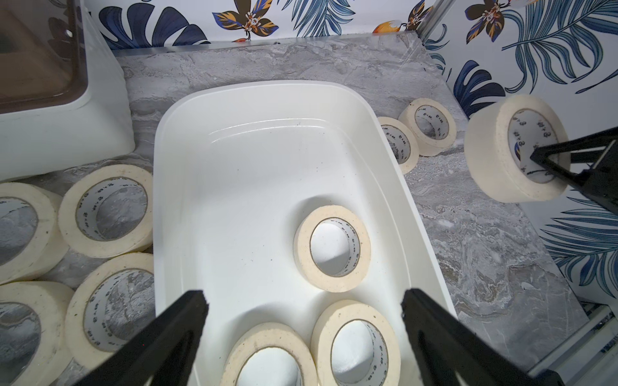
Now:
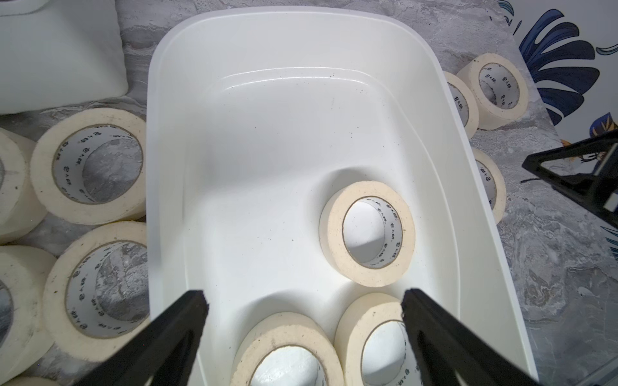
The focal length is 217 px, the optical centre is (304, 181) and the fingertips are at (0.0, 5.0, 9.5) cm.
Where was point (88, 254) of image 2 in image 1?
[103, 282]
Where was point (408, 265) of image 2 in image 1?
[366, 272]
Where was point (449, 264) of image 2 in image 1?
[402, 269]
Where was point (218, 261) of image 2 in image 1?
[209, 282]
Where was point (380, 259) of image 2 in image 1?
[345, 269]
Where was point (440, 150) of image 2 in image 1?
[383, 177]
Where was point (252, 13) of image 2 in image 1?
[234, 89]
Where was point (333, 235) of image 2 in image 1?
[302, 251]
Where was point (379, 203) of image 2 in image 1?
[341, 223]
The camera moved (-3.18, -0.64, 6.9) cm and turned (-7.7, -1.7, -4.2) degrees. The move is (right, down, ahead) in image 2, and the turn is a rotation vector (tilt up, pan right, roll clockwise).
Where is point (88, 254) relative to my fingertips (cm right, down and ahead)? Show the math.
Same point in image 1: (103, 282)
Lens distortion: small
Corrected for the turn = (103, 282) rotated by (7.7, 1.7, 4.2) degrees = (118, 233)
Shift in x = 118 - 88 = 30 px
Pixels from centre = 118 - 304 = -186 px
Depth = (focal length * move right - pixels from centre * move ahead) / shift = (217 * (-3.18) - (-186) * 6.9) / 30 = (-690.06 - (-1283.4)) / 30 = 593.34 / 30 = 19.8 cm
Right of the camera ~ -19.7 cm
Down from the camera ~ 6.4 cm
From the fingertips = (right, down, depth) - fingertips = (-19.7, 6.4, 19.8) - (0.0, 5.0, 9.5) = (-19.7, 1.4, 10.3) cm
If I closed now, would that point be between the fingertips? no
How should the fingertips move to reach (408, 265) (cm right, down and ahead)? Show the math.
Same point in image 1: (366, 272)
Lens distortion: small
Corrected for the turn = (366, 272) rotated by (7.7, 1.7, 4.2) degrees = (364, 244)
Shift in x = 364 - 408 = -44 px
Pixels from centre = 364 - 304 = 60 px
Depth = (focal length * move right - pixels from centre * move ahead) / shift = (217 * (-3.18) - 60 * 6.9) / (-44) = (-690.06 - 414) / (-44) = -1104.06 / (-44) = 25.1 cm
Right of the camera ~ 12.1 cm
Down from the camera ~ 9.1 cm
From the fingertips = (right, down, depth) - fingertips = (12.1, 9.1, 25.1) - (0.0, 5.0, 9.5) = (12.1, 4.1, 15.6) cm
If I closed now, would that point be between the fingertips? no
